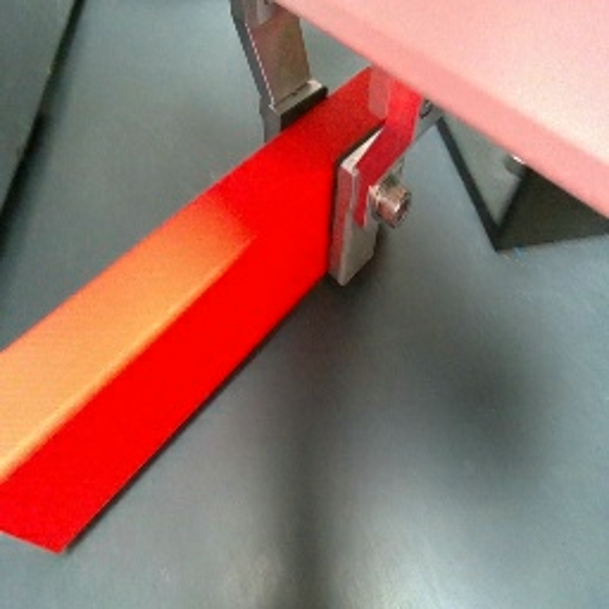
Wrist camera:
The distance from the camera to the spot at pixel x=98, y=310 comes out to 0.088 metres.
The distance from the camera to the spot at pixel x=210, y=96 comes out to 0.206 metres.
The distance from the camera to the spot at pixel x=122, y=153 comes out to 0.184 metres.
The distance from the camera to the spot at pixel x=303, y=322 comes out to 0.142 metres.
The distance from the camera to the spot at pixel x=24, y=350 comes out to 0.083 metres.
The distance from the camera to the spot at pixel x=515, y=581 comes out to 0.104 metres.
